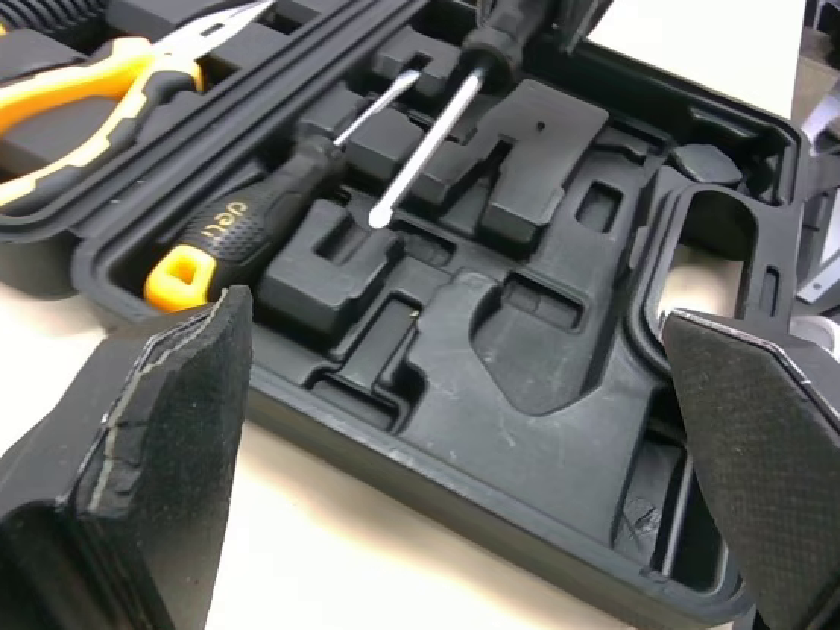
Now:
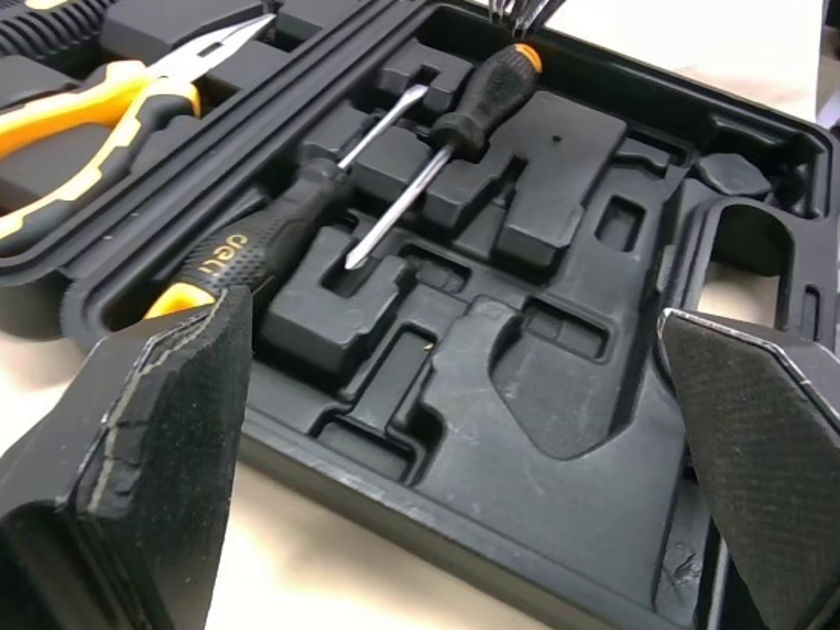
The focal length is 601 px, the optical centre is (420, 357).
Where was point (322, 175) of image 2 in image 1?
[318, 151]
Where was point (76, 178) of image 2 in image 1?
[85, 146]
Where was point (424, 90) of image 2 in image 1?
[417, 75]
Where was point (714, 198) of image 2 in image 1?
[687, 184]
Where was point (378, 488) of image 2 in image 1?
[364, 432]
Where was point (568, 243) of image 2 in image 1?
[548, 222]
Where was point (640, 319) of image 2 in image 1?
[613, 295]
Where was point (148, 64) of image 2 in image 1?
[152, 41]
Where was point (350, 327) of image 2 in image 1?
[341, 291]
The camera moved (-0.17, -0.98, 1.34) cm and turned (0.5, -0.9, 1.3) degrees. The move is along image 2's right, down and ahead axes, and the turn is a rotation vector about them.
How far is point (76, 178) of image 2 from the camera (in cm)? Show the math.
Same point in image 1: (85, 146)
Lens distortion: small
Without the rotation = (85, 146) rotated by (-0.5, 0.9, -1.3) degrees = (94, 161)
Parallax in x = 94 − 76 = 18 px
Pixels from centre = 94 − 420 = -326 px
Depth = (focal length × move right − pixels from centre × move ahead) ÷ parallax = (601 × (-0.17) − (-326) × 1.34) ÷ 18 = (-102.17 − (-436.84)) ÷ 18 = 334.67 ÷ 18 = 18.6 cm
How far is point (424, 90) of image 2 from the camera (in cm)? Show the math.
Same point in image 1: (417, 75)
Lens distortion: small
Without the rotation = (417, 75) rotated by (-0.5, 0.9, -1.3) degrees = (420, 81)
Parallax in y = 81 − 90 = -9 px, too small to triangulate
Depth by eye ≈ 25.0 cm
